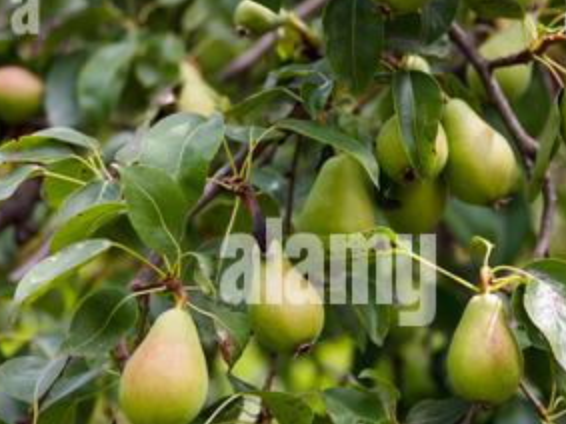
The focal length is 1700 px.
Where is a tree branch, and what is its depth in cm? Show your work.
Location: (497, 95)
Edges: (455, 25), (533, 165)
Size in the image = √((533 - 455)² + (165 - 25)²) = 160 px
Real size ≈ 12.0 cm
Distance = focal length · real size / size in the image = 1700 · 12.0 / 160 = 127.5 cm
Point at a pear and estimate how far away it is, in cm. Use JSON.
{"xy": [167, 377], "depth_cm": 104.4}
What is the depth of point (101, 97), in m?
1.618
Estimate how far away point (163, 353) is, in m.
1.053
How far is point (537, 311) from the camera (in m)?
1.114
